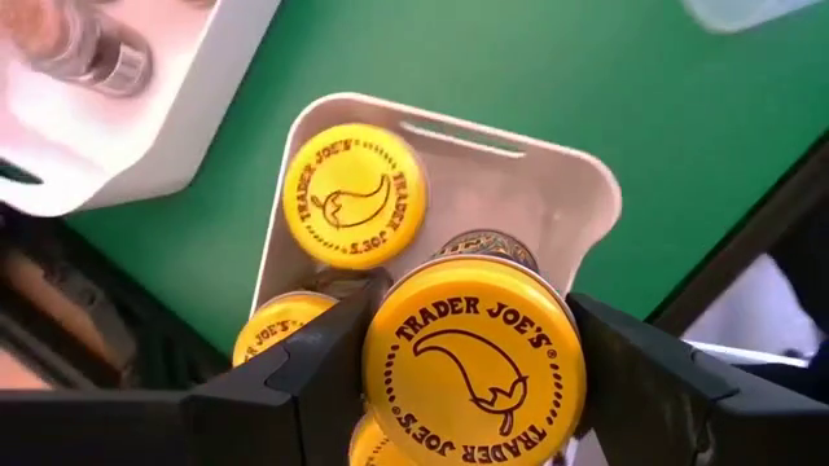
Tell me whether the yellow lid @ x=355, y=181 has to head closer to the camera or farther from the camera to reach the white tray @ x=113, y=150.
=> farther
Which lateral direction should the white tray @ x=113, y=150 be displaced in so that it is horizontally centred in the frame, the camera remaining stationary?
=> right
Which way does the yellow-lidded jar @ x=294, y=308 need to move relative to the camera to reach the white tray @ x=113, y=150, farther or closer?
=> farther
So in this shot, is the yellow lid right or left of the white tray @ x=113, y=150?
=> right
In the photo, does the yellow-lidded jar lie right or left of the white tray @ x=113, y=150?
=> right
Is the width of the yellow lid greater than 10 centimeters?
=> no
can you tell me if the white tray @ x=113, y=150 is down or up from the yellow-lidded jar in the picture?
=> up
